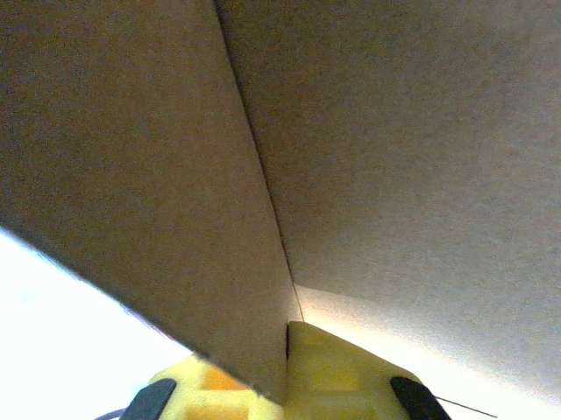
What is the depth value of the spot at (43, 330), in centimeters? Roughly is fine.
93 cm.
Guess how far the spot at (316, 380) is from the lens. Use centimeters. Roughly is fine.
6 cm.
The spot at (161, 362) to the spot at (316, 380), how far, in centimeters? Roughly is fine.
92 cm.
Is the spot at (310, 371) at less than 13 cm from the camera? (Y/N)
Y.
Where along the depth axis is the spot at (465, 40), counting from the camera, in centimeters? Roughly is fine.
4 cm.
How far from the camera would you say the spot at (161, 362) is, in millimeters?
858 mm.
